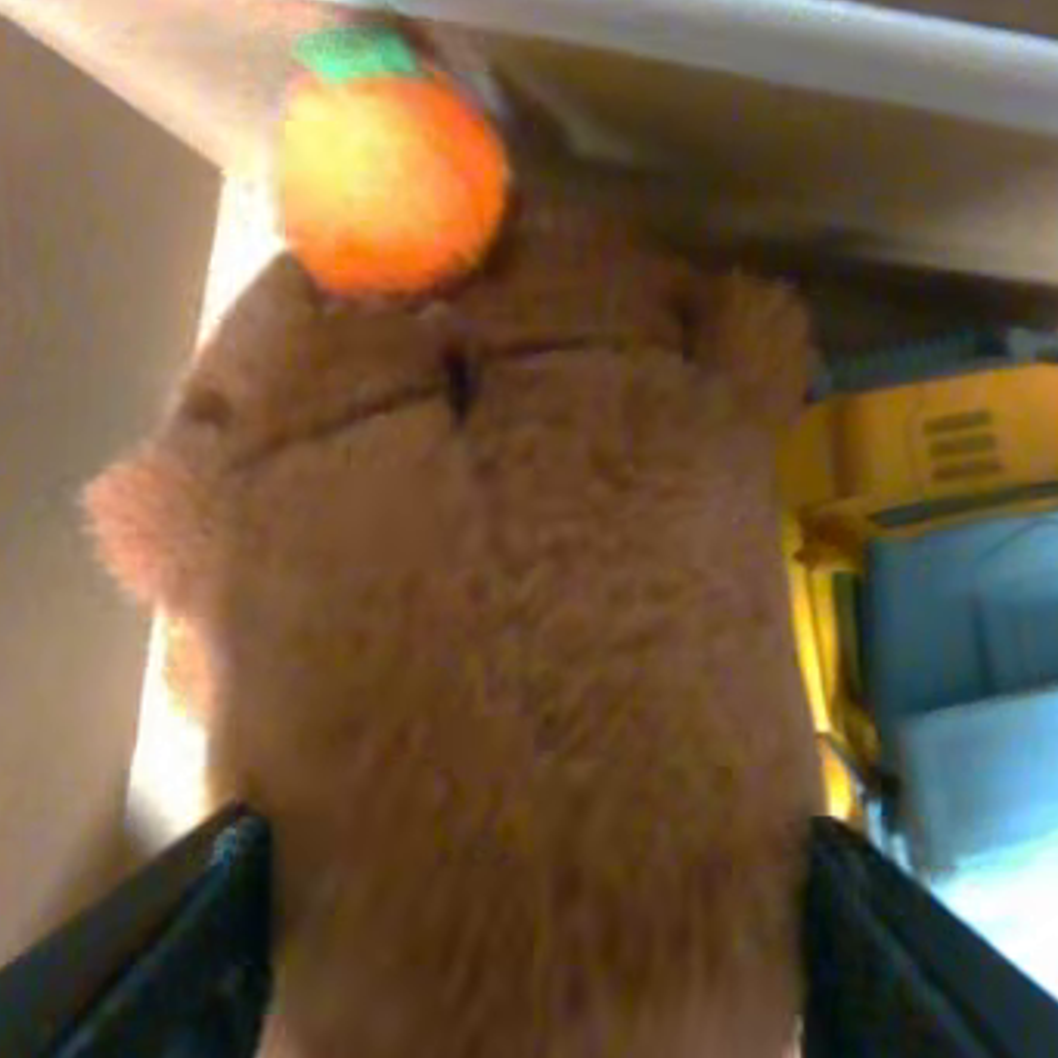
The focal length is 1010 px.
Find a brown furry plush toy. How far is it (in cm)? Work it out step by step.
Pixel: (507, 563)
Endpoints: (180, 633), (788, 624)
Apparent size = √((788 - 180)² + (633 - 624)²) = 608 px
Real size ≈ 5.5 cm
Depth = focal length · real size / apparent size = 1010 · 5.5 / 608 = 9.1 cm
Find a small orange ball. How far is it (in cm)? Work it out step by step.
Pixel: (392, 178)
Endpoints: (271, 155), (507, 155)
Apparent size = 507 - 271 = 236 px
Real size ≈ 2.1 cm
Depth = focal length · real size / apparent size = 1010 · 2.1 / 236 = 9.0 cm
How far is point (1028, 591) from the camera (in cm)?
10.9
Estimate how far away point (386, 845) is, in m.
0.081
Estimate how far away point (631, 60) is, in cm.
8.4
